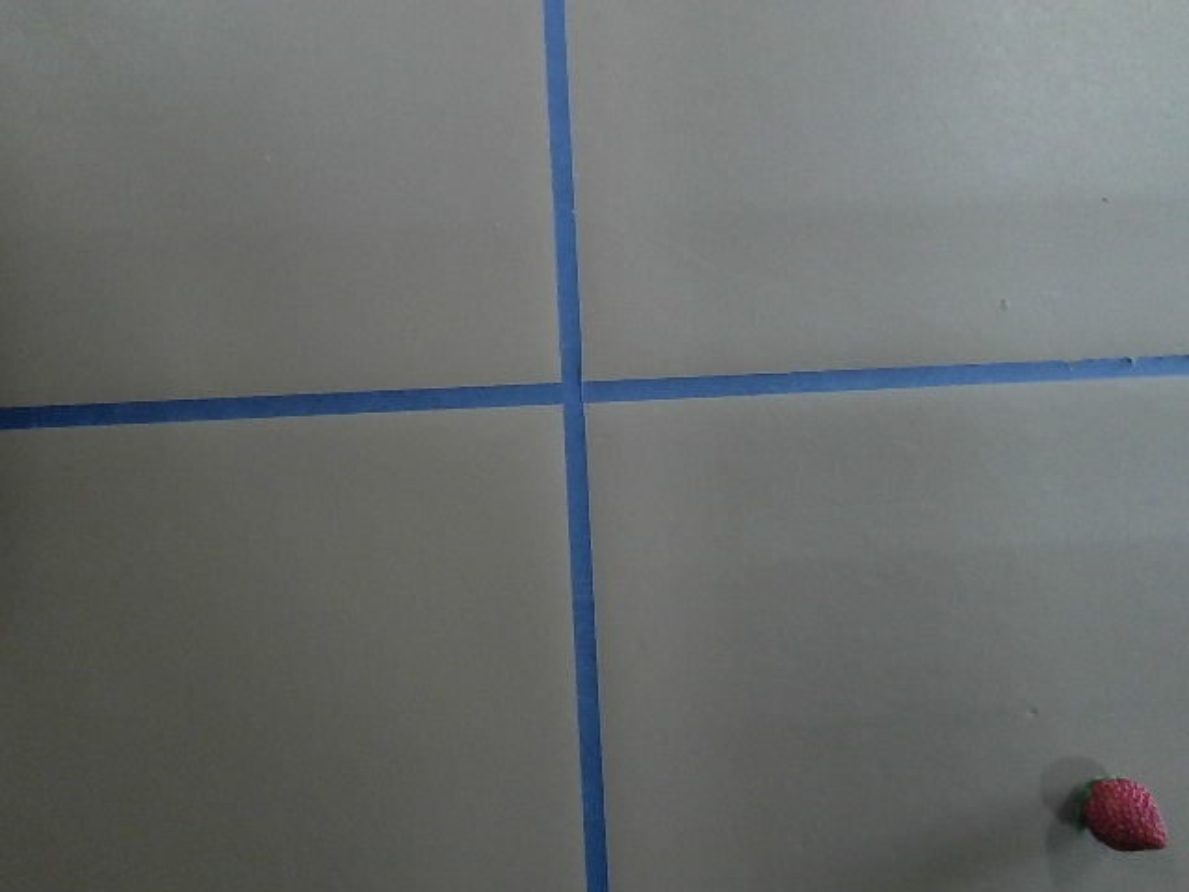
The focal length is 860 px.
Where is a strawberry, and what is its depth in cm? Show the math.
Location: (1121, 813)
Edge pixels: (1124, 779), (1124, 850)
Apparent span = 850 − 779 = 71 px
Physical span ≈ 2.9 cm
Depth = focal length × physical span ÷ apparent span = 860 × 2.9 ÷ 71 = 35.1 cm
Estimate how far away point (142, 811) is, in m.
0.380
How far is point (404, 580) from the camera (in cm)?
38.9
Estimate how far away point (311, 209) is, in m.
0.392
